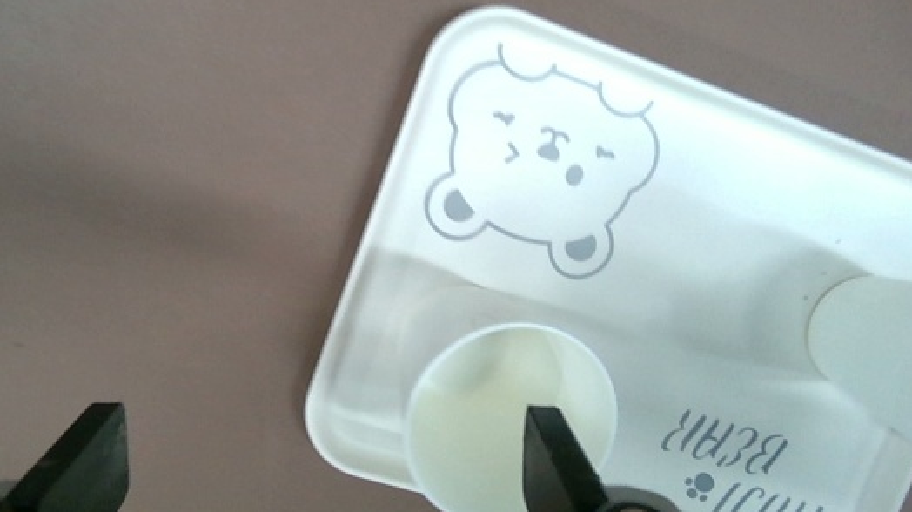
Question: Turn this picture through a full turn: is the tray at (677, 222) then on the right or left of it?
Answer: right

Question: From the camera's view, to which side is the gripper displaced from the cup, left or right?
Answer: left

